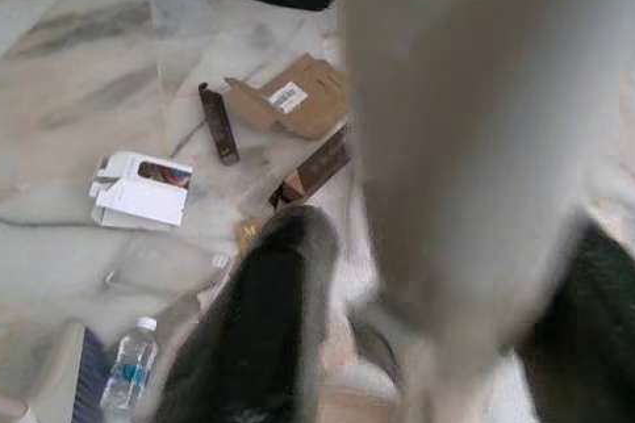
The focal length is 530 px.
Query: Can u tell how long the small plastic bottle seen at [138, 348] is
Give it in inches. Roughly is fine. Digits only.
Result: 5
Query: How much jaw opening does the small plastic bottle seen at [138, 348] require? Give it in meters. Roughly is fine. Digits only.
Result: 0.05
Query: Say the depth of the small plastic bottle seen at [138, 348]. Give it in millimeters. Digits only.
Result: 737
